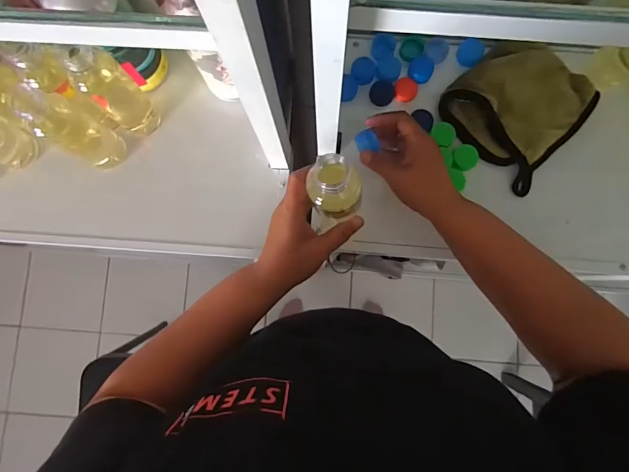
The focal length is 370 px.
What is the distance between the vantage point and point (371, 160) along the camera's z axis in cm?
42.6

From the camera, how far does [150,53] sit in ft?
1.494

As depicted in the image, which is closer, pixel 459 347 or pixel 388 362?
pixel 388 362

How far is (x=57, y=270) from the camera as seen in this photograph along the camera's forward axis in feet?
4.183

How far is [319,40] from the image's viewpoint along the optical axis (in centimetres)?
25.8

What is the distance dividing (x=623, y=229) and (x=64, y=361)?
1731 mm

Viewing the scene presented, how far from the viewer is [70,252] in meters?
1.263

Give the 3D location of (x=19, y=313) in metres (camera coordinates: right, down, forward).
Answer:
(-0.986, 0.258, 1.246)

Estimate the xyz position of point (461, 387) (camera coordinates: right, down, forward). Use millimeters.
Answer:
(169, 175, 429)

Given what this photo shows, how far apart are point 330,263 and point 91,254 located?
83.2cm

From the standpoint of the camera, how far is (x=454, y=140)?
47.3 cm

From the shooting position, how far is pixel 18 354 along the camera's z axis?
4.075 feet

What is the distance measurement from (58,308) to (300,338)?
1.220 metres

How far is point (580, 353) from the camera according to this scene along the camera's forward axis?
34.7 centimetres

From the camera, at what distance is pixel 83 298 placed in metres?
1.327

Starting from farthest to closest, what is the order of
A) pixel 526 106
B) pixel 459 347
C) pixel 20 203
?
pixel 459 347
pixel 20 203
pixel 526 106

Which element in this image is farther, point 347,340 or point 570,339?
point 347,340

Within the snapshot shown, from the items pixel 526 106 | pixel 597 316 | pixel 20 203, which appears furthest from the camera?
pixel 20 203

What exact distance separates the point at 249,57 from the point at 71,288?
4.538 feet

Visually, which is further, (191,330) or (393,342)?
(393,342)

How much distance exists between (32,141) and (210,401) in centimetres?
44.2

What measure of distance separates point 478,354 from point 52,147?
122.4 centimetres

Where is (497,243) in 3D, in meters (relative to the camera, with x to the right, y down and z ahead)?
(0.185, 0.008, 0.377)
